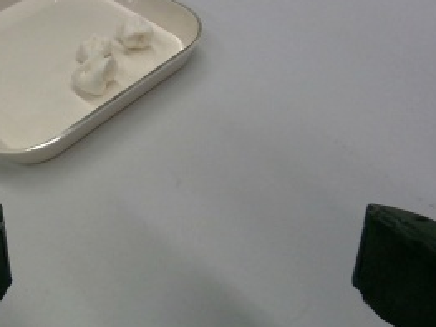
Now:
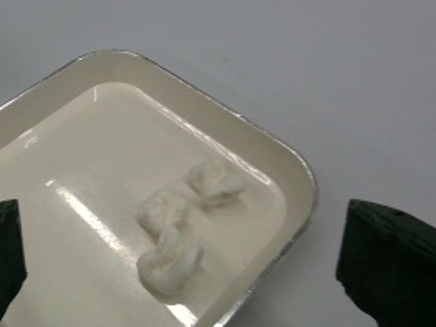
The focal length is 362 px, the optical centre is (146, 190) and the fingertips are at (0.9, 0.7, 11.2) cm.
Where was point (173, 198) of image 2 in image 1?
[100, 37]
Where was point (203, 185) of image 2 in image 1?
[124, 32]
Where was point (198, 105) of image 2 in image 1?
out of view
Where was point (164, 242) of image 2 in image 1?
[89, 58]
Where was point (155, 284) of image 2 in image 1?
[81, 84]
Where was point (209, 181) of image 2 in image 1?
[128, 27]
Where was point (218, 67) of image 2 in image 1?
out of view
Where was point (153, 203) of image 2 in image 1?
[86, 39]
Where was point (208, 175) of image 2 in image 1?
[127, 24]
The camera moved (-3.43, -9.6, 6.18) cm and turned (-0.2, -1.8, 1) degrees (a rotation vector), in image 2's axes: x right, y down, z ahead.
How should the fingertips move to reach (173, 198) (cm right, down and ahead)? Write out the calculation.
Match in image 1: (100, 37)
Lens distortion: small
With the camera's turn undone = (100, 37) rotated by (0.2, 1.8, -1) degrees = (109, 37)
Parallax in y = 37 - 198 = -161 px
Pixels from centre = 37 - 190 = -153 px
Depth = (focal length × move down - pixels from centre × move ahead) / parallax = (362 × (-9.6) - (-153) × 6.18) / (-161) = (-3475.2 - (-945.54)) / (-161) = -2529.66 / (-161) = 15.7 cm
Right of the camera = (x - centre x) × depth / focal length = (173 - 146) × 15.7 / 362 = 1.2 cm
Down from the camera = (y - centre y) × depth / focal length = (198 - 190) × 15.7 / 362 = 0.3 cm
Offset = (right, down, depth) - fingertips = (1.2, 0.3, 15.7) - (0.9, 0.7, 11.2) = (0.3, -0.4, 4.5) cm
If I closed now, would that point be between the fingertips? no
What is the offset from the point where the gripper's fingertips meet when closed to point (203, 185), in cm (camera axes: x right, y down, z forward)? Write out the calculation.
Match in image 1: (124, 32)
Lens distortion: small
With the camera's turn undone = (124, 32) rotated by (0.2, 1.8, -1) degrees = (133, 31)
Parallax in y = 31 - 185 = -154 px
Pixels from centre = 31 - 190 = -159 px
Depth = (focal length × move down - pixels from centre × move ahead) / parallax = (362 × (-9.6) - (-159) × 6.18) / (-154) = (-3475.2 - (-982.62)) / (-154) = -2492.58 / (-154) = 16.2 cm
Right of the camera = (x - centre x) × depth / focal length = (203 - 146) × 16.2 / 362 = 2.6 cm
Down from the camera = (y - centre y) × depth / focal length = (185 - 190) × 16.2 / 362 = -0.2 cm
Offset = (right, down, depth) - fingertips = (2.6, -0.2, 16.2) - (0.9, 0.7, 11.2) = (1.7, -0.9, 5.0) cm
If I closed now, would that point be between the fingertips? no
